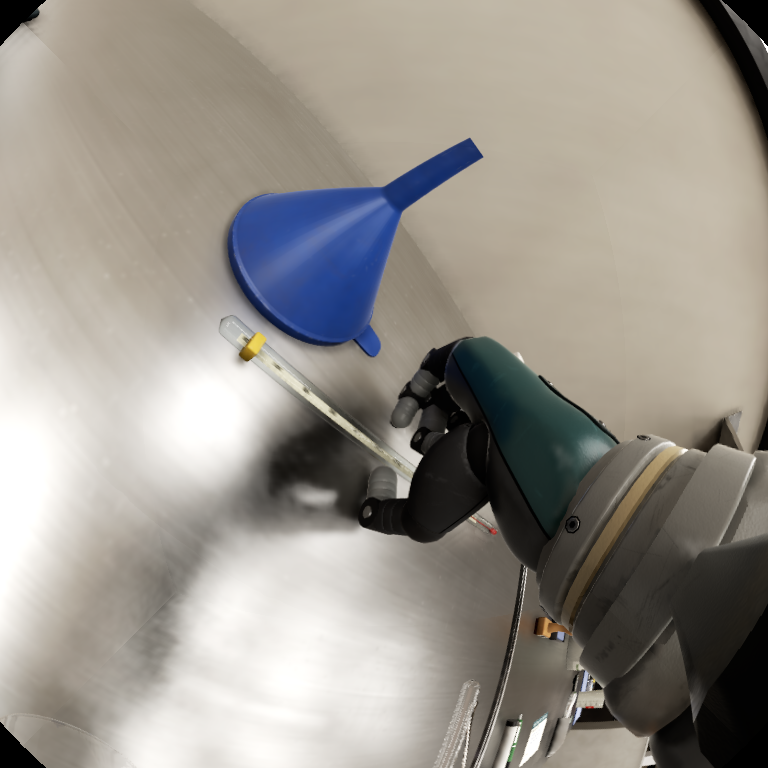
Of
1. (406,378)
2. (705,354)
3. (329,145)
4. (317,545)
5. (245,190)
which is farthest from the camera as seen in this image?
(705,354)

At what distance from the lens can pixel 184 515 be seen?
0.301ft

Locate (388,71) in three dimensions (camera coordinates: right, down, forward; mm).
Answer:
(5, -378, 236)

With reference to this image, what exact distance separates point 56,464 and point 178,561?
0.057 meters

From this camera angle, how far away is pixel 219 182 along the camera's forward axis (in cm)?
14.3

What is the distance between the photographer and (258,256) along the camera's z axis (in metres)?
0.137

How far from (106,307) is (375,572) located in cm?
18.7

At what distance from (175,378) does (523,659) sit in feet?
1.642

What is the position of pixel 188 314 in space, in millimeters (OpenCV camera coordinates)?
(-87, -31, 116)

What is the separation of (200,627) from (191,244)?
172 millimetres

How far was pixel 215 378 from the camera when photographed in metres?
0.120

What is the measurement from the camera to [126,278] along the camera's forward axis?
0.094m

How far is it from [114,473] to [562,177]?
45.5 cm

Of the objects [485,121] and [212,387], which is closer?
[212,387]

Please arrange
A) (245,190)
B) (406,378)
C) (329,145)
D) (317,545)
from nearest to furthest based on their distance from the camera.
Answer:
1. (317,545)
2. (245,190)
3. (406,378)
4. (329,145)

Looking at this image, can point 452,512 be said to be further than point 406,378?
No

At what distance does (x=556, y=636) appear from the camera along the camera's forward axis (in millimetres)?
365

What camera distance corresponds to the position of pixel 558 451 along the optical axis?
68mm

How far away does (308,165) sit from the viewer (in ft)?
0.726

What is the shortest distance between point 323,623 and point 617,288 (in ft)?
1.561

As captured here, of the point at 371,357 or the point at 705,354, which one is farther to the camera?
the point at 705,354

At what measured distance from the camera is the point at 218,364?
123 millimetres

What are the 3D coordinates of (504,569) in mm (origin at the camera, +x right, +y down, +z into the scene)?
(135, 207, 283)
